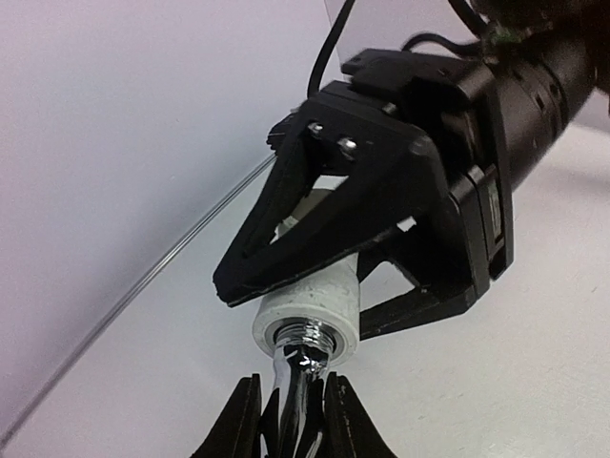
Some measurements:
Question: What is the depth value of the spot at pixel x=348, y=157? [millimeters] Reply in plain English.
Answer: From where the picture was taken, the spot at pixel x=348, y=157 is about 97 mm away.

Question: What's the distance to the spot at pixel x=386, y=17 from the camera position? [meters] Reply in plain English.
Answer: The estimated depth of the spot at pixel x=386, y=17 from the camera is 0.617 m.

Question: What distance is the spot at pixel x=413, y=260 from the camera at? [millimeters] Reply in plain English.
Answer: The distance from the camera to the spot at pixel x=413, y=260 is 137 mm.

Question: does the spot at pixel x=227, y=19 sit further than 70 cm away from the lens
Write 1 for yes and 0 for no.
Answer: 0

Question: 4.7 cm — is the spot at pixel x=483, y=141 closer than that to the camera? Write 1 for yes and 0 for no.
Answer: 0

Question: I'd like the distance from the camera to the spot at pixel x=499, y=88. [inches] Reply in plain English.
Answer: The spot at pixel x=499, y=88 appears at a camera distance of 3.9 in.

